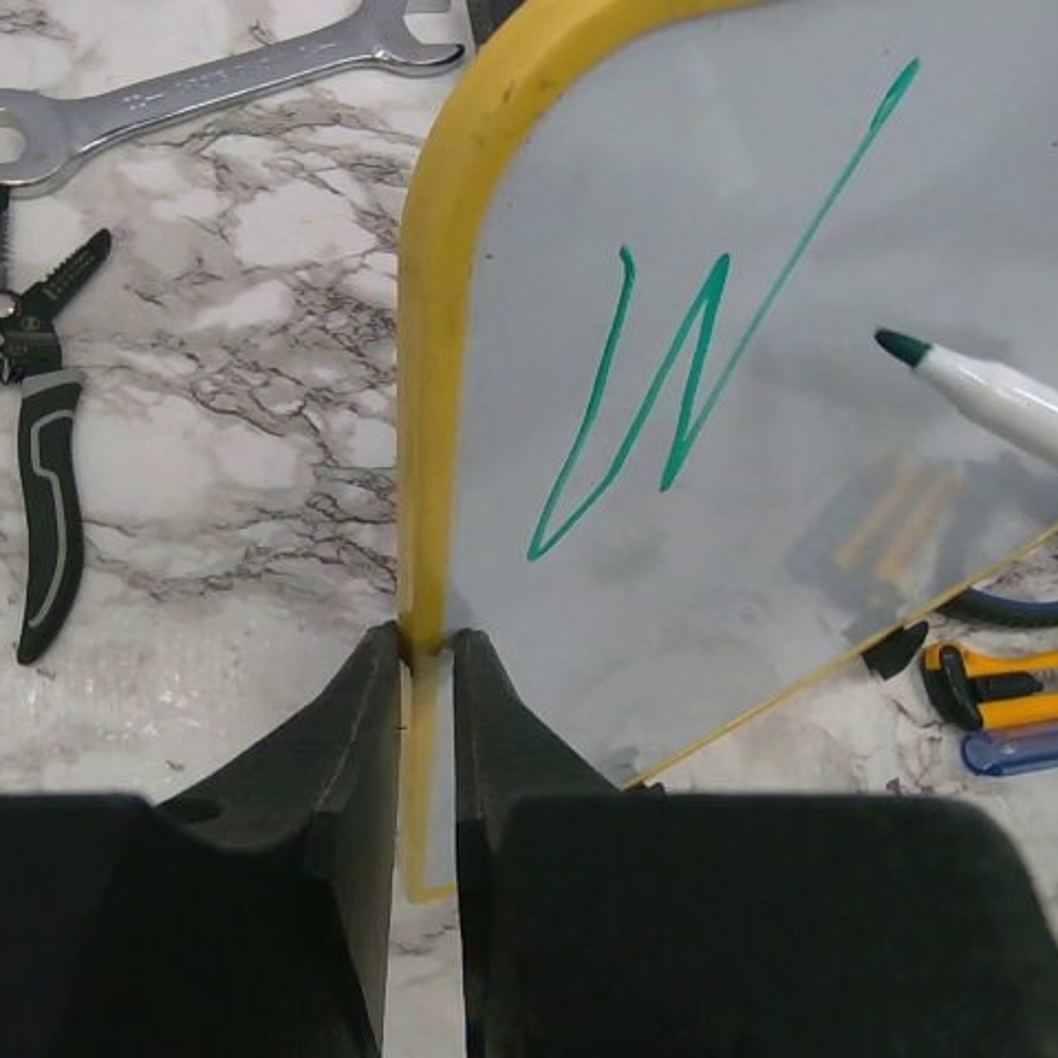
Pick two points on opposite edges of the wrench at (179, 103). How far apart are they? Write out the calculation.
Physical span ≈ 17.7 cm
Opposite edges: (26, 140), (426, 44)
Apparent span = √((426 - 26)² + (140 - 44)²) = 411 px
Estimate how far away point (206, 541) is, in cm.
31.6
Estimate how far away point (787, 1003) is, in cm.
2.9
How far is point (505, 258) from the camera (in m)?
0.091
